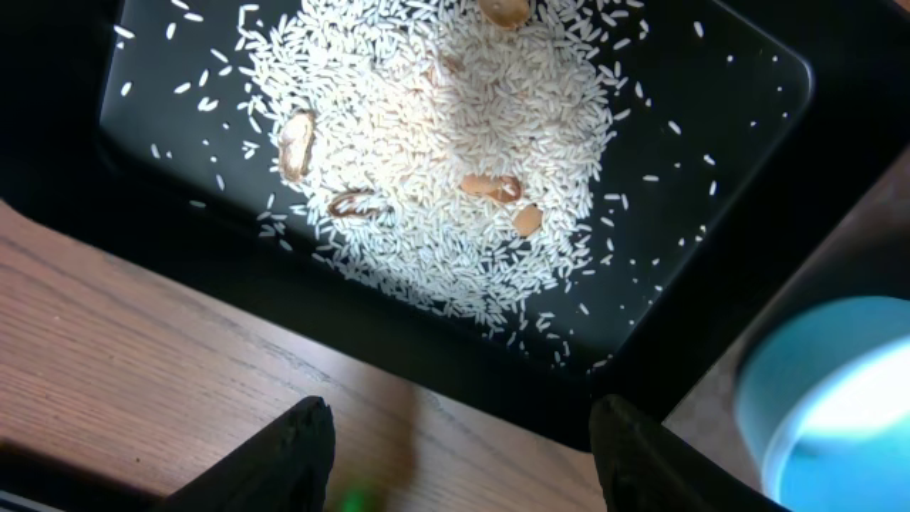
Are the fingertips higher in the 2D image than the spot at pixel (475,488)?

Yes.

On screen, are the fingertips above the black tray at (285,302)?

No.

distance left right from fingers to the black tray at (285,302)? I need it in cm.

Left: 6.8cm.

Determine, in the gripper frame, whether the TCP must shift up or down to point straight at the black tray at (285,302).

Down.

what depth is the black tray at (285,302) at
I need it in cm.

Approx. 18.3cm.

